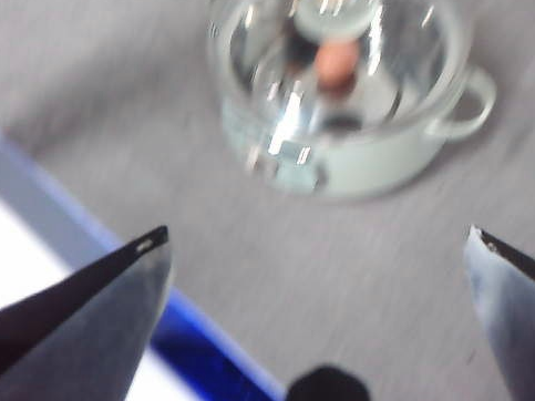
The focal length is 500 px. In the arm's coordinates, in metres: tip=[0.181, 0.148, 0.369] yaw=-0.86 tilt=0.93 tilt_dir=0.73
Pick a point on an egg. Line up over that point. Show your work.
Egg: at (337, 58)
Going straight down, the gripper lands at: (326, 388)
Error right in the picture ~ 0.011 m
Error up in the picture ~ 0.294 m
Picture right, in the arm's axes = (cos(yaw), sin(yaw)) = (cos(-0.86), sin(-0.86)) = (0.652, -0.758)
Picture up, in the arm's axes = (-sin(yaw), cos(yaw)) = (0.758, 0.652)
Move = error right * picture right + error up * picture up = 0.011 * (0.652, -0.758) + 0.294 * (0.758, 0.652) = (0.230, 0.183) m
Goal = tip + move = (0.181, 0.148) + (0.230, 0.183) = (0.411, 0.331) m
Length of the move = sqrt(0.230**2 + 0.183**2) = 0.294 m
Lined up to begin with (within 0.02 m)? 0.294 >= 0.02, so no
